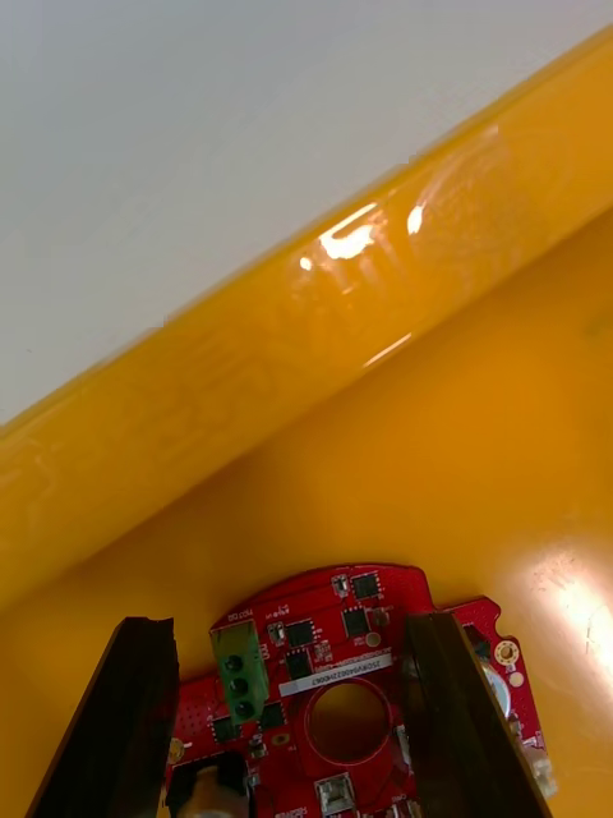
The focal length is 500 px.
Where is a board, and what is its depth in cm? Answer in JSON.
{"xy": [345, 666], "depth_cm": 12.0}
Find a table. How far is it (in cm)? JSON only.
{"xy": [192, 128], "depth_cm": 11.1}
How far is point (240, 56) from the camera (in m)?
0.110
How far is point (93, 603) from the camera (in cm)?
11.8
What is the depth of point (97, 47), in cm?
10.8
